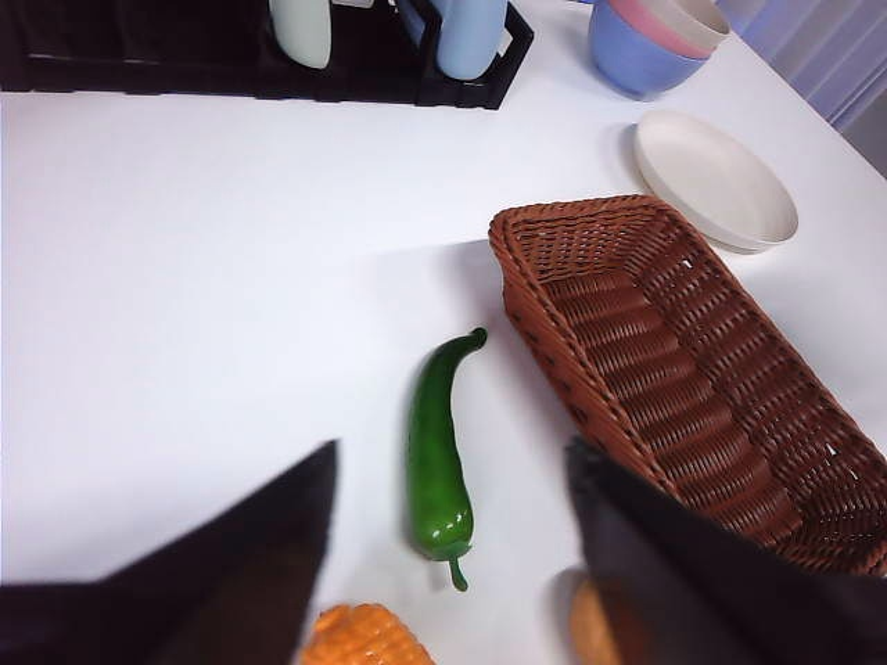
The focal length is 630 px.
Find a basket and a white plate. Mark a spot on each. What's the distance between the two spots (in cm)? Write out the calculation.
Basket: pixel (672, 373), depth ~ 45.4 cm
White plate: pixel (697, 169), depth ~ 70.4 cm
Gap across the image ~ 24.0 cm
Depth gap = 70.4 - 45.4 = 25.0 cm
Straight-line distance = sqrt(gap across the image**2 + depth gap**2) = sqrt(24.0**2 + 25.0**2) = 34.7 cm
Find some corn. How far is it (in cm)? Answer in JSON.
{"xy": [352, 636], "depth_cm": 24.9}
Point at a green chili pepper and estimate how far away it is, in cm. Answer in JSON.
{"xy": [441, 520], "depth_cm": 30.3}
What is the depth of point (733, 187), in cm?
71.2
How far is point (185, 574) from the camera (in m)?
0.080
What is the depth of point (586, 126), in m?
0.671
